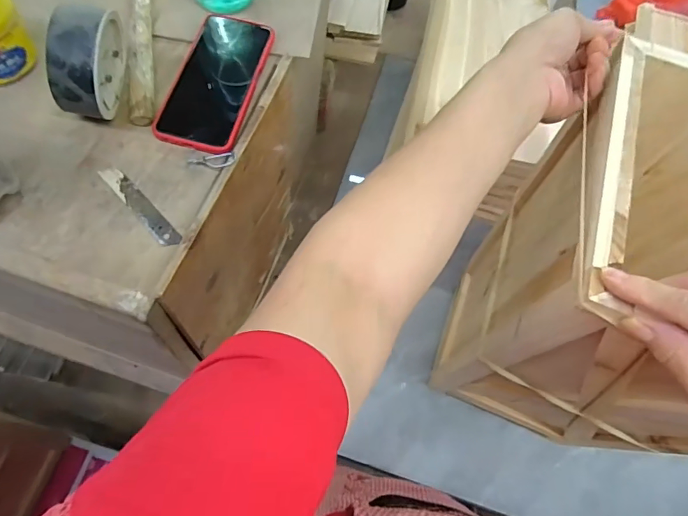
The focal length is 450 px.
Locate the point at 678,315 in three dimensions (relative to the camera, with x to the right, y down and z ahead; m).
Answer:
(0.184, 0.032, 0.264)

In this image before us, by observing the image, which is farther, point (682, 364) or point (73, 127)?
point (73, 127)

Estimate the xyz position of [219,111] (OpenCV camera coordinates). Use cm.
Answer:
(-17.5, -20.5, 61.2)

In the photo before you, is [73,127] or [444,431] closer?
[73,127]

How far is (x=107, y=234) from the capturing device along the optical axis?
37.2 centimetres

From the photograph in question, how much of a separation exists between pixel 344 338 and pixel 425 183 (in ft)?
0.38

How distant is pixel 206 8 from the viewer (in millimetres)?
483

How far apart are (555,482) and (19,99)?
0.82m

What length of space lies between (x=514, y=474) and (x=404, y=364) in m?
0.21

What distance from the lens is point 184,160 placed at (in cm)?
41.1

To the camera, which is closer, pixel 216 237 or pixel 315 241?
pixel 315 241

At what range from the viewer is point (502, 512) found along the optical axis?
66.3cm

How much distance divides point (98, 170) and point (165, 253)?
106 mm

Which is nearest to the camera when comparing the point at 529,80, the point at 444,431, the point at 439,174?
the point at 439,174

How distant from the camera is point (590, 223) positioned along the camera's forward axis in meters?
0.32

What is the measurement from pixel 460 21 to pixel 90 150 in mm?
660

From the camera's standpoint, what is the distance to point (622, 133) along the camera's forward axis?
34.8 centimetres

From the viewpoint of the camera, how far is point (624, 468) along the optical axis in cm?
67.6

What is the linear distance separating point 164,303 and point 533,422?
0.53 metres

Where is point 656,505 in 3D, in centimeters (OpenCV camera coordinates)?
(42.6, 33.9, 66.5)

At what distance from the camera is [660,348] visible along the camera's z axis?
27.9 centimetres

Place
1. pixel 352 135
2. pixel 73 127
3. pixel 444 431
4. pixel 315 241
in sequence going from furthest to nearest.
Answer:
pixel 352 135 > pixel 444 431 > pixel 73 127 > pixel 315 241

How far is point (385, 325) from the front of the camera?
0.878ft
